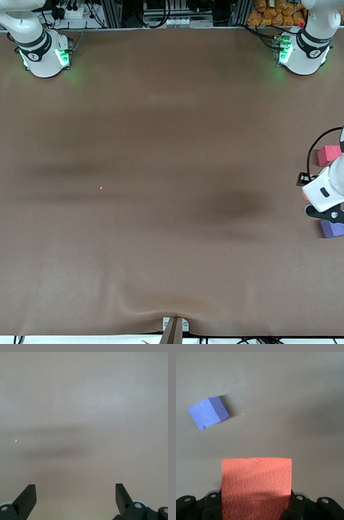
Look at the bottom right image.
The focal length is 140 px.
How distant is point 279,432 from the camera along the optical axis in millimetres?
378

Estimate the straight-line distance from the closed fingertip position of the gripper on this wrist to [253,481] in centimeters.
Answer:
5.6

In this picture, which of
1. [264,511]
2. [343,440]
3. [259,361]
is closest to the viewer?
[264,511]

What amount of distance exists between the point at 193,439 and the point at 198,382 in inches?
6.65

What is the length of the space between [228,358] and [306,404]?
220 mm

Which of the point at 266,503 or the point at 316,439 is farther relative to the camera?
the point at 316,439

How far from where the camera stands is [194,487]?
49.4cm

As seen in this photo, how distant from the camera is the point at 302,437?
1.228ft

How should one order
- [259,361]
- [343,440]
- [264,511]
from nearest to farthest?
[264,511]
[259,361]
[343,440]

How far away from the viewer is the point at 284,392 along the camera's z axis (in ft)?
1.107

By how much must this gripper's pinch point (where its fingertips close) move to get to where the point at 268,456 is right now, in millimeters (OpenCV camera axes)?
(29, -1, 246)

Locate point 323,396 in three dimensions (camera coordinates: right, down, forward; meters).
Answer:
(0.157, -0.099, 0.329)

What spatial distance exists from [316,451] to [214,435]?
30.1 centimetres

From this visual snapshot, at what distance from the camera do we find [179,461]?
0.459m

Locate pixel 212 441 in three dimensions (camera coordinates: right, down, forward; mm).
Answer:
(-142, 15, 415)

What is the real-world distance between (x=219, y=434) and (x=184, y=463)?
0.566 ft

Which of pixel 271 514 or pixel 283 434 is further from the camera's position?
pixel 283 434

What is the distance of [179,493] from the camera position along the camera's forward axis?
1.683ft

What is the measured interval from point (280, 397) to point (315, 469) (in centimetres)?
23.9

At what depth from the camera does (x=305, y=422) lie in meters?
0.358

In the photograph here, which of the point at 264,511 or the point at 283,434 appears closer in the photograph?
the point at 264,511

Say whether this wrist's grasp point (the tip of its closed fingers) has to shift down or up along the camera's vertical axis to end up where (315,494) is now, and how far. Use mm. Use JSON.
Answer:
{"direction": "down", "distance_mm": 129}

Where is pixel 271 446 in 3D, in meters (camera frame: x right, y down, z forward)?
(0.035, 0.031, 0.396)

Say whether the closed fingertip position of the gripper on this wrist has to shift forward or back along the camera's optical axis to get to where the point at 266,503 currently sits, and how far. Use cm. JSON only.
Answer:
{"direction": "back", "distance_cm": 5.2}

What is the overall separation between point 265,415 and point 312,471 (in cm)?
22.4

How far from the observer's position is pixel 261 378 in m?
0.334

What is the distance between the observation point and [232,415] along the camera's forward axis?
0.377 metres
